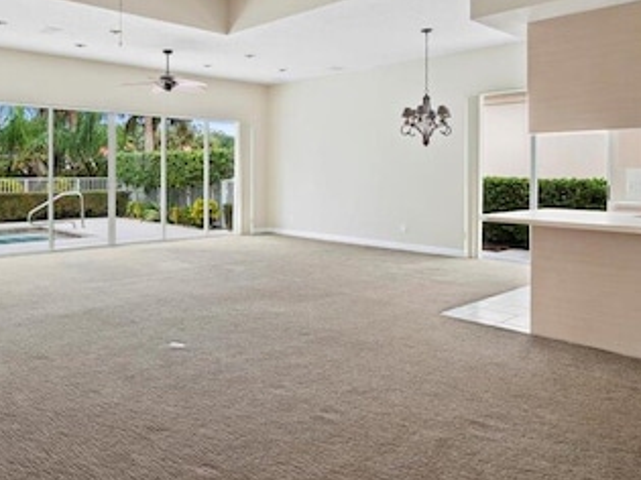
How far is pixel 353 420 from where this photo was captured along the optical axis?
3.22 m

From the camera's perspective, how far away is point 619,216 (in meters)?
4.93

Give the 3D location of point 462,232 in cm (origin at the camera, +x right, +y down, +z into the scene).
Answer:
(206, -15, 909)

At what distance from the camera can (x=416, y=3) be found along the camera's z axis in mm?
6069

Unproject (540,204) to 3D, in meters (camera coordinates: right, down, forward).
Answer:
(3.19, -0.58, 9.14)

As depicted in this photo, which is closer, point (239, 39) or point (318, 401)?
point (318, 401)

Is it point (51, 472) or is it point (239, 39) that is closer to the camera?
point (51, 472)

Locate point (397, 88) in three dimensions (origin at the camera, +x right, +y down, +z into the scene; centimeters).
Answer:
(123, -252, 969)

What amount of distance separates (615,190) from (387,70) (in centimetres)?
410

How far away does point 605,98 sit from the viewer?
4.56 m

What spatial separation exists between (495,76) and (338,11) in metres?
3.19

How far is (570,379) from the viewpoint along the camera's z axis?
399 cm

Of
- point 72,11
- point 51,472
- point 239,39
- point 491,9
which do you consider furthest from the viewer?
point 239,39

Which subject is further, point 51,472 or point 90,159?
point 90,159

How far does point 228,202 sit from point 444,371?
26.5ft

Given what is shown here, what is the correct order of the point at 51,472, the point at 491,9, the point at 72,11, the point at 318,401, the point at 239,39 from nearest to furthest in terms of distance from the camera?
the point at 51,472 < the point at 318,401 < the point at 491,9 < the point at 72,11 < the point at 239,39

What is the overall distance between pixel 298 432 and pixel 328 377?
2.65ft

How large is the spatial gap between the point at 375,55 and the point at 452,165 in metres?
2.04

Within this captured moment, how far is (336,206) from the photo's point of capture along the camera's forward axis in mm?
10802

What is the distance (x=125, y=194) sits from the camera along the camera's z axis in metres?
9.76

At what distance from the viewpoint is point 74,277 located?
6.86 m

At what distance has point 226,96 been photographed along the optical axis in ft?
35.8

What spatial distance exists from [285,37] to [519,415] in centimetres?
560
